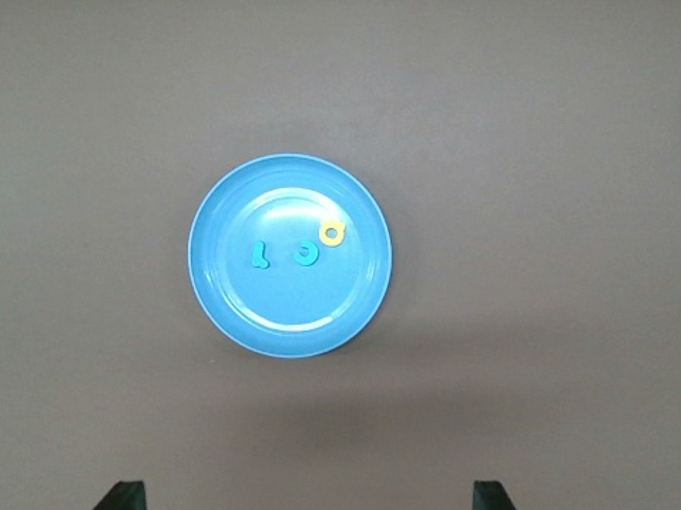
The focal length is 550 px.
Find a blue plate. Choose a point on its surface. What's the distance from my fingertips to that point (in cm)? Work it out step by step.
Where the fingertips would meet: pixel (311, 492), depth ≈ 16.4 cm
Blue plate: pixel (289, 252), depth ≈ 55.1 cm
Forward = object depth - fingertip depth = 55.1 - 16.4 = 38.7 cm
Right of the fingertips ≈ -4.6 cm
Down from the fingertips ≈ -9.3 cm
Total distance = √(forward² + right² + down²) = √(38.7² + (-4.6)² + (-9.3)²) = 40.1 cm
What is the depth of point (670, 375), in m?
0.556
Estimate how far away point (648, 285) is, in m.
0.547
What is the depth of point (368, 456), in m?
0.577
